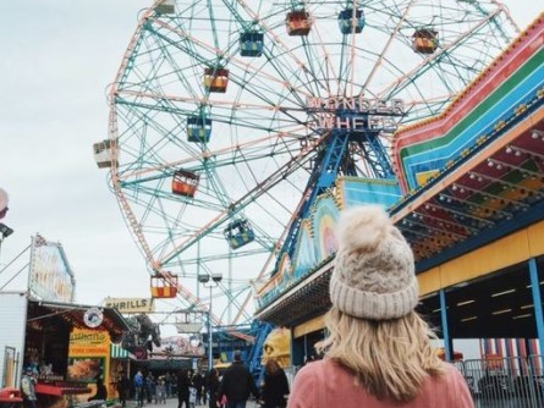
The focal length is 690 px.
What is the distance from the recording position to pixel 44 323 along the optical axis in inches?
925

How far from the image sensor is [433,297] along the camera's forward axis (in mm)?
15622

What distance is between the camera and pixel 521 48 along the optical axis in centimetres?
1066

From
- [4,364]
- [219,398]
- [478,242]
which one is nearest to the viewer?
[478,242]

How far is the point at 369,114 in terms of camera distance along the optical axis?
29134mm

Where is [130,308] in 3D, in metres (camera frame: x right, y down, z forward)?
(-7.60, 5.60, 36.74)

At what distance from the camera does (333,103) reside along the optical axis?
29190 millimetres

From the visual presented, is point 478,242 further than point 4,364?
No

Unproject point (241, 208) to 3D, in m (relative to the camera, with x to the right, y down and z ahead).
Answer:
(-1.31, 0.18, 29.33)

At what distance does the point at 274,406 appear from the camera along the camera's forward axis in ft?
42.4

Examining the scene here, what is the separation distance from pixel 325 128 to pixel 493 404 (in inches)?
775

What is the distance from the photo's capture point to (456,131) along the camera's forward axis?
1291 cm

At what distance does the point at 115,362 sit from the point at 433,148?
66.4 feet

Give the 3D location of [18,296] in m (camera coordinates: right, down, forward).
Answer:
(-6.77, 2.47, 18.16)

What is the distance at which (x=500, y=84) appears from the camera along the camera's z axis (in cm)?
1125

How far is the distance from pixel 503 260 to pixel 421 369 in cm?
913

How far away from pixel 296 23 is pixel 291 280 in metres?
11.7

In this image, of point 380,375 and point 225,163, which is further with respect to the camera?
point 225,163

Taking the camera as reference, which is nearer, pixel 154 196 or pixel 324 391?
pixel 324 391

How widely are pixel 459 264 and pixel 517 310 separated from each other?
8618mm

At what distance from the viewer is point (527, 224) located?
9.75 metres

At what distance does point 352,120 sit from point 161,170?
8187 millimetres

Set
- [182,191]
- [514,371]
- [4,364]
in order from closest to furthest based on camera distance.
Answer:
[514,371], [4,364], [182,191]
